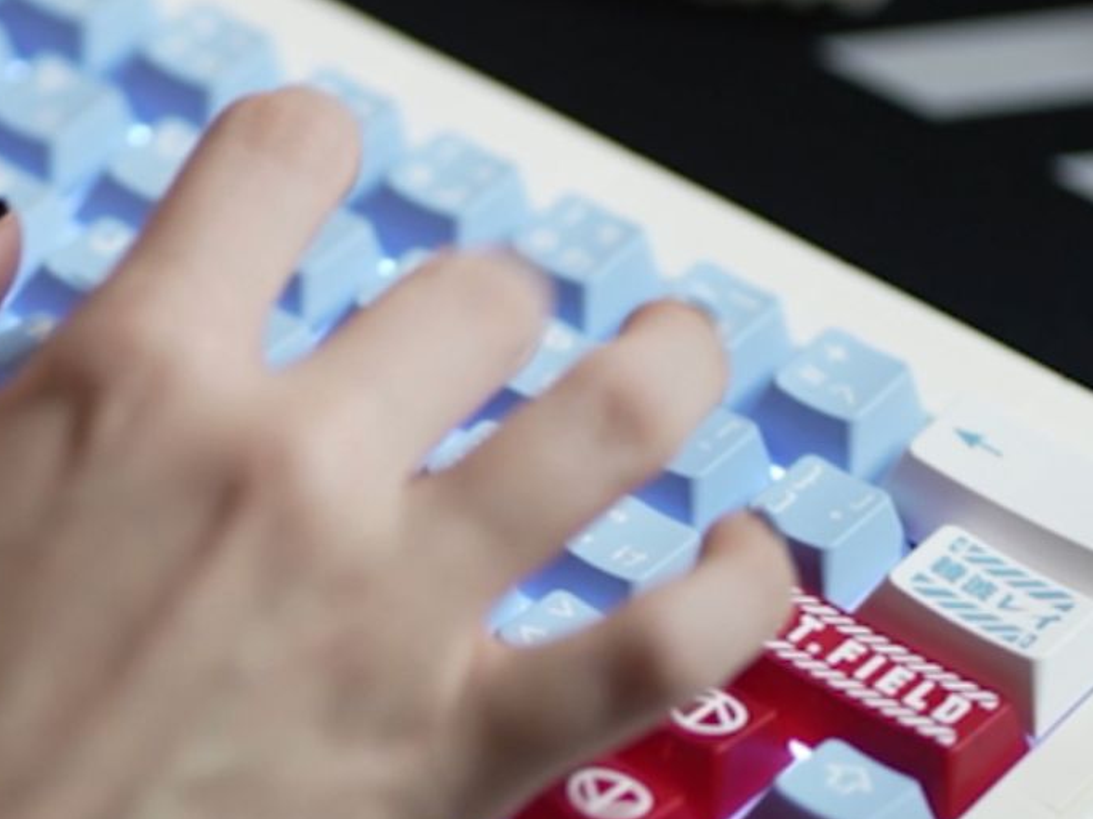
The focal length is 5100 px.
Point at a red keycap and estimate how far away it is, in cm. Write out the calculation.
Position in the image: (888, 704)
Edges: (767, 643), (1007, 765)
Size in the image = √((1007 − 767)² + (765 − 643)²) = 269 px
True size ≈ 2.8 cm
Depth = focal length × true size / size in the image = 5100 × 2.8 / 269 = 53.1 cm
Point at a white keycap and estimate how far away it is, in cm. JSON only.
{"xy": [1052, 512], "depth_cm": 55.6}
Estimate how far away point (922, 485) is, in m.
0.564
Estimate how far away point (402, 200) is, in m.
0.589
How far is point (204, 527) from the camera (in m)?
0.519
